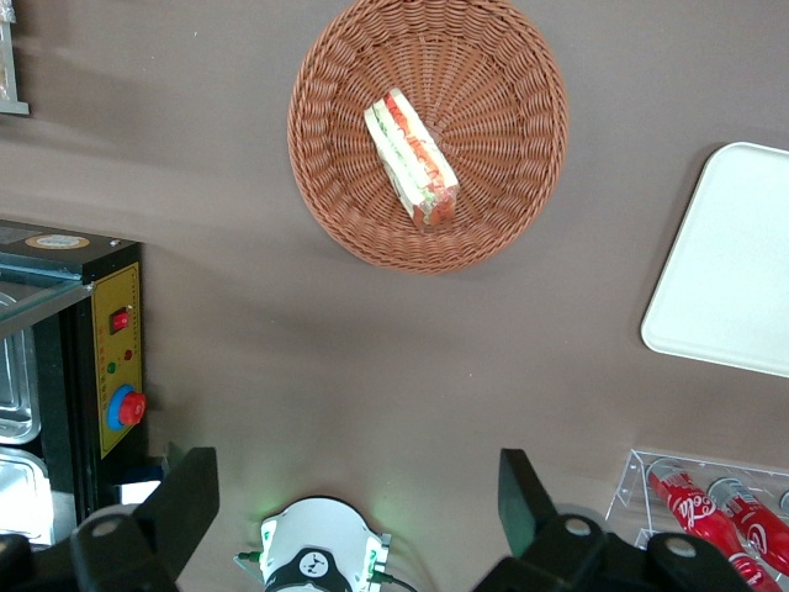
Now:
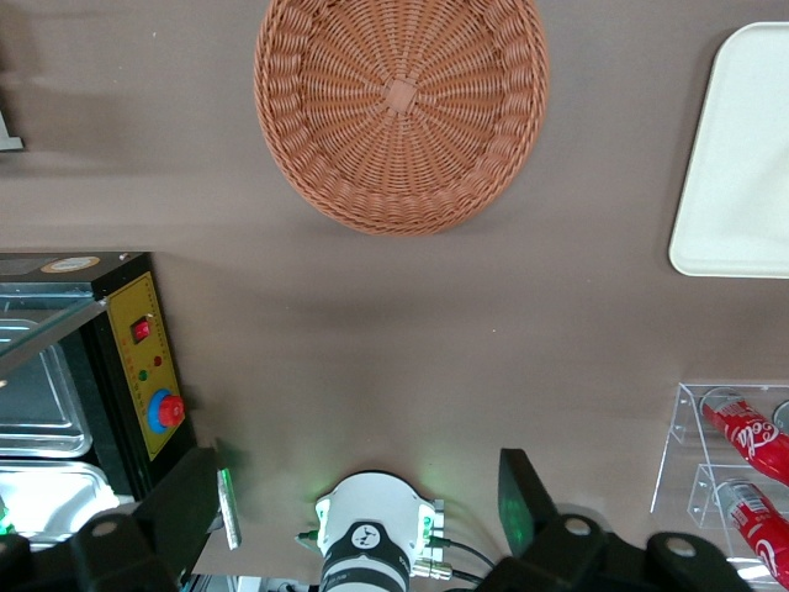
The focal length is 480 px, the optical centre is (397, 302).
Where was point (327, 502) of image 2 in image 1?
[274, 524]
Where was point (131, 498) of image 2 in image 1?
[70, 496]
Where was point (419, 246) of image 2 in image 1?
[415, 283]
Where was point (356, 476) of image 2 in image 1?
[309, 500]
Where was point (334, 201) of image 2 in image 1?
[345, 227]
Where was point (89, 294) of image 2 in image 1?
[77, 276]
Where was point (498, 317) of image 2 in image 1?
[477, 363]
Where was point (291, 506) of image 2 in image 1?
[235, 523]
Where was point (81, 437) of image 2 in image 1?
[29, 423]
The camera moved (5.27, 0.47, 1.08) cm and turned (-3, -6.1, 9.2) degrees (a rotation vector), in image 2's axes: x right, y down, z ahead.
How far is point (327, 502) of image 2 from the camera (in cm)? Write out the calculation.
Same point in image 1: (274, 524)
Lens distortion: small
Without the rotation = (274, 524) rotated by (3, 6.1, -9.2) degrees = (362, 503)
Shift in x = 362 - 327 = 35 px
Pixels from centre = 362 - 397 = -35 px
Depth = (focal length × move right - pixels from centre × move ahead) / shift = (480 × 5.27 - (-35) × 1.08) / 35 = (2529.6 - (-37.8)) / 35 = 2567.4 / 35 = 73.4 cm
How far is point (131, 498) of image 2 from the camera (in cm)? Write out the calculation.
Same point in image 1: (70, 496)
Lens distortion: small
Without the rotation = (70, 496) rotated by (3, 6.1, -9.2) degrees = (175, 499)
Shift in x = 175 - 131 = 44 px
Pixels from centre = 175 - 397 = -222 px
Depth = (focal length × move right - pixels from centre × move ahead) / shift = (480 × 5.27 - (-222) × 1.08) / 44 = (2529.6 - (-239.76)) / 44 = 2769.36 / 44 = 62.9 cm
